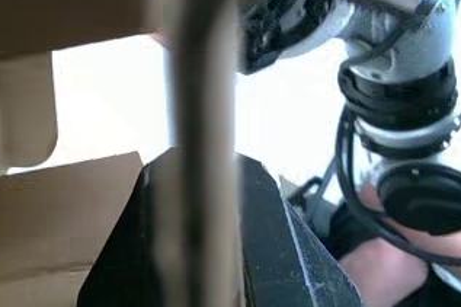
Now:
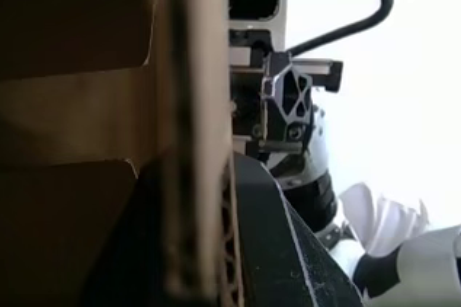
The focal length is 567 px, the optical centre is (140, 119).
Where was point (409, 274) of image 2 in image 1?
out of view
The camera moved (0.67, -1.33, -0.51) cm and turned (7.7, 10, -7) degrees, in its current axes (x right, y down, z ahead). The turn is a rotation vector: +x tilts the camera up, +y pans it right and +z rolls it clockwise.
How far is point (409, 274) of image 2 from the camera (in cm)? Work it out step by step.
In image 1: out of view, so can't triangulate
Depth ≈ 35.6 cm
